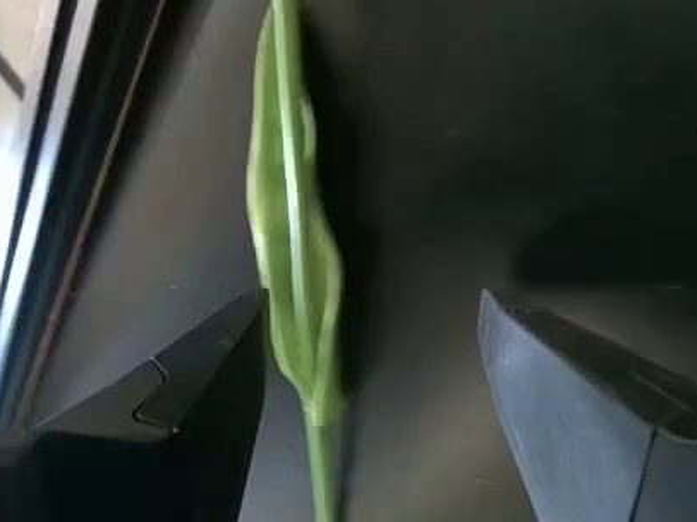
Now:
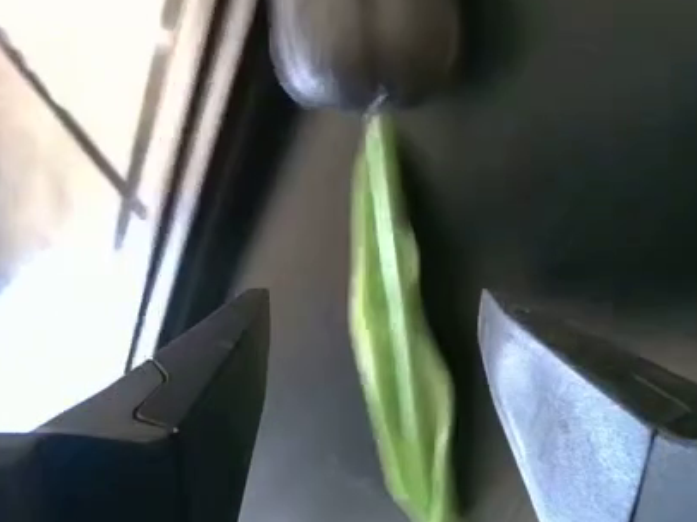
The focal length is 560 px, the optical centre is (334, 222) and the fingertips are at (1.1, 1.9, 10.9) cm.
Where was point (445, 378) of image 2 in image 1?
[334, 253]
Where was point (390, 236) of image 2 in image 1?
[288, 104]
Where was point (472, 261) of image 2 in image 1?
[378, 154]
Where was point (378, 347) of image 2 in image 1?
[273, 227]
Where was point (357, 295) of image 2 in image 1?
[254, 169]
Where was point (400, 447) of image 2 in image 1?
[291, 327]
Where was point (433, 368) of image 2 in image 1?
[323, 241]
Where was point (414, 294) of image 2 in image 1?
[310, 169]
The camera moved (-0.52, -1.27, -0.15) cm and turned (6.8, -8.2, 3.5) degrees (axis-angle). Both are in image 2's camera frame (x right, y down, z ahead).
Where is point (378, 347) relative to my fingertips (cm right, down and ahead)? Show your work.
In image 1: (273, 227)
Lens distortion: small
Corrected for the turn = (273, 227) rotated by (-6.8, 8.2, -3.5) degrees = (356, 295)
Shift in y = 295 − 347 = -52 px
Pixels from centre = 295 − 222 = 73 px
Depth = (focal length × move down − pixels from centre × move ahead) ÷ shift = (560 × (-1.27) − 73 × (-0.15)) ÷ (-52) = (-711.2 − (-10.95)) ÷ (-52) = -700.25 ÷ (-52) = 13.5 cm
Right of the camera = (x − centre x) × depth ÷ focal length = (378 − 334) × 13.5 ÷ 560 = 1.1 cm
Down from the camera = (y − centre y) × depth ÷ focal length = (347 − 222) × 13.5 ÷ 560 = 3.0 cm
Offset = (right, down, depth) − fingertips = (1.1, 3.0, 13.5) − (1.1, 1.9, 10.9) = (0.0, 1.1, 2.6) cm
Is that point where the fingertips would close? no
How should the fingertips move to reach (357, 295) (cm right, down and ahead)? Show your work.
In image 1: (254, 169)
Lens distortion: small
Corrected for the turn = (254, 169) rotated by (-6.8, 8.2, -3.5) degrees = (334, 238)
Shift in y = 238 − 295 = -57 px
Pixels from centre = 238 − 222 = 16 px
Depth = (focal length × move down − pixels from centre × move ahead) ÷ shift = (560 × (-1.27) − 16 × (-0.15)) ÷ (-57) = (-711.2 − (-2.4)) ÷ (-57) = -708.8 ÷ (-57) = 12.4 cm
Right of the camera = (x − centre x) × depth ÷ focal length = (357 − 334) × 12.4 ÷ 560 = 0.5 cm
Down from the camera = (y − centre y) × depth ÷ focal length = (295 − 222) × 12.4 ÷ 560 = 1.6 cm
Offset = (right, down, depth) − fingertips = (0.5, 1.6, 12.4) − (1.1, 1.9, 10.9) = (-0.6, -0.3, 1.5) cm
Is that point where the fingertips would close? maybe
